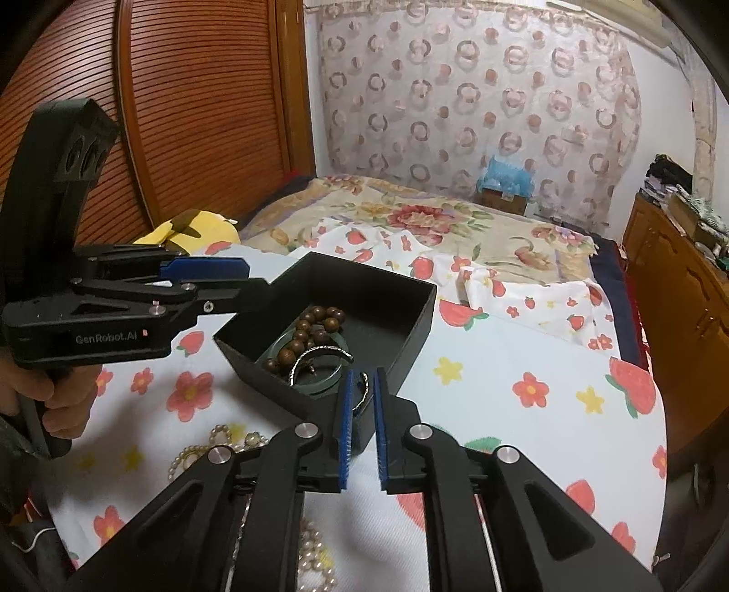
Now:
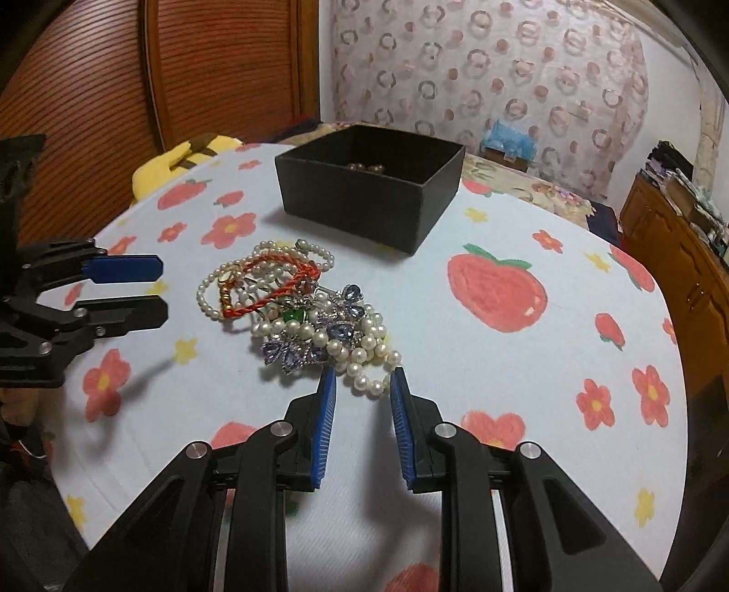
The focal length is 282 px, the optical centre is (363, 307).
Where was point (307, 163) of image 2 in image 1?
[241, 359]
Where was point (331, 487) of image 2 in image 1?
out of view
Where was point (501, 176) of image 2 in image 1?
[499, 224]
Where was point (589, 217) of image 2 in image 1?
[592, 258]
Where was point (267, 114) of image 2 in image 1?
[255, 174]
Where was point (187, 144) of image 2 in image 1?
[169, 224]
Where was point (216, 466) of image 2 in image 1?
on the gripper
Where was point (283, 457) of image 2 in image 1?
on the gripper
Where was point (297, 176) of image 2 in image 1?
[237, 362]
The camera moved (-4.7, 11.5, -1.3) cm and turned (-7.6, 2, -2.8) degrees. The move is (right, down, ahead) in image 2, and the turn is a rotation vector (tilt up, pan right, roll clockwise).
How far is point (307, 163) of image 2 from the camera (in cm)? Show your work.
Same point in image 1: (241, 359)
Lens distortion: too large to triangulate
Depth ≈ 18.7 cm
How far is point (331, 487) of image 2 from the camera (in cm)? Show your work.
Same point in image 1: out of view, so can't triangulate
Depth ≈ 10.4 cm
